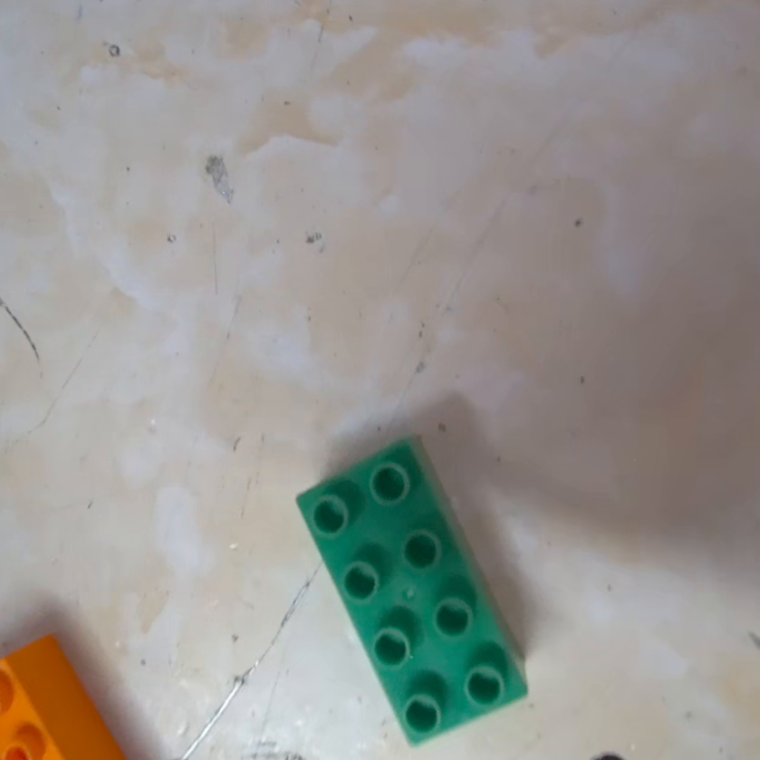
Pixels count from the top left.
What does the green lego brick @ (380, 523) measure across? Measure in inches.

roughly 1.3 inches

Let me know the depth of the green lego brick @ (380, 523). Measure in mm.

151 millimetres, roughly.

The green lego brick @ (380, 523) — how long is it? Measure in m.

0.064 metres or so.

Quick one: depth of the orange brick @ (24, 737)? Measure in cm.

Its depth is about 16.6 centimetres.

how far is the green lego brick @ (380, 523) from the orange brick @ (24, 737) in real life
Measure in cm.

Somewhere around 11.3 centimetres.

